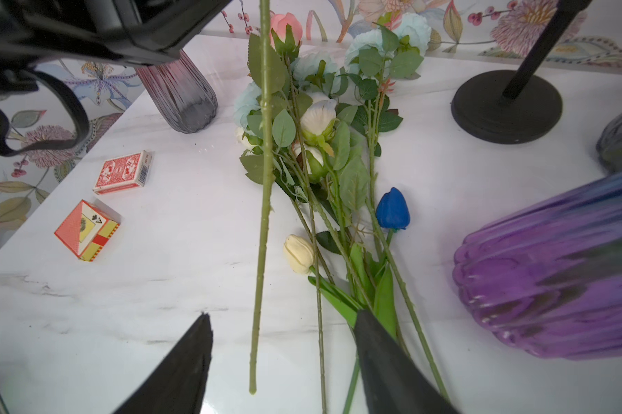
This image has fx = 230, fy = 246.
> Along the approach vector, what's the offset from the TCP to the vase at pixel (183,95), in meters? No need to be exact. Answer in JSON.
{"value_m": 0.36}
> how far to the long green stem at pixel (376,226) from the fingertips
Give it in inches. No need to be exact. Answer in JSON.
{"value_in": 8}
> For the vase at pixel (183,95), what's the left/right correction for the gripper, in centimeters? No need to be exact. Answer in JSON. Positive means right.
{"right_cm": -17}
